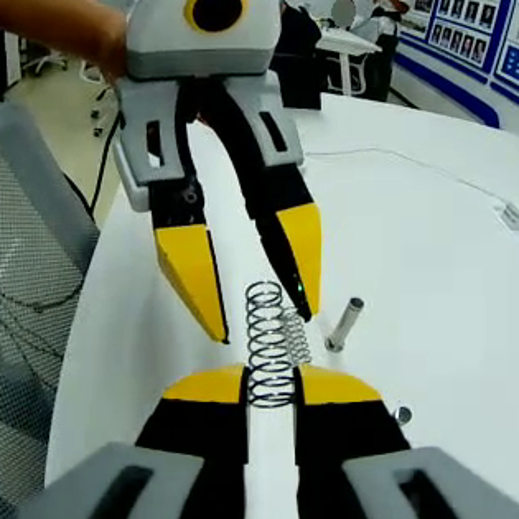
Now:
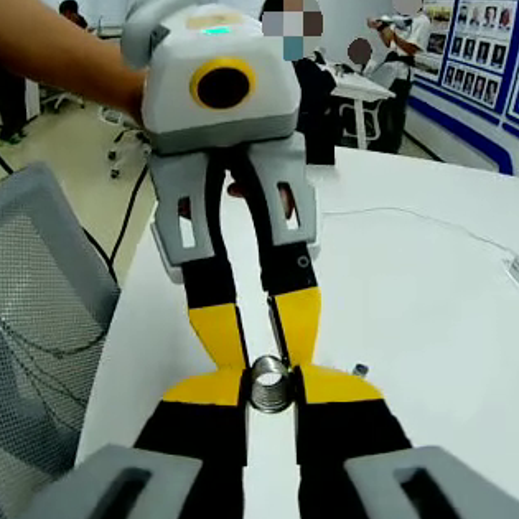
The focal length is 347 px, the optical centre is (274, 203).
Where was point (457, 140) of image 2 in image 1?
[443, 97]
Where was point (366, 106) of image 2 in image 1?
[352, 60]
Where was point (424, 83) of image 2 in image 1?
[410, 40]
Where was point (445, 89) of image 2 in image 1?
[432, 47]
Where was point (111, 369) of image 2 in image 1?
[92, 317]
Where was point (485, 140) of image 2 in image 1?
[472, 98]
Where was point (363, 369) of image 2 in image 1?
[358, 304]
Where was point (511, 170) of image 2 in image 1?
[499, 127]
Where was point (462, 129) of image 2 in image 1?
[448, 86]
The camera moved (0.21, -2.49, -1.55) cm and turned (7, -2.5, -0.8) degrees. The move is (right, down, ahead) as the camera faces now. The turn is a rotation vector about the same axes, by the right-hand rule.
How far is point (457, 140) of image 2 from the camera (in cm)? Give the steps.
In image 1: (443, 97)
Lens distortion: too large to triangulate
Depth by eye ≈ 318.4 cm
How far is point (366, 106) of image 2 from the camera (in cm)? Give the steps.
In image 1: (352, 60)
Lens distortion: too large to triangulate
Depth by eye ≈ 242.6 cm
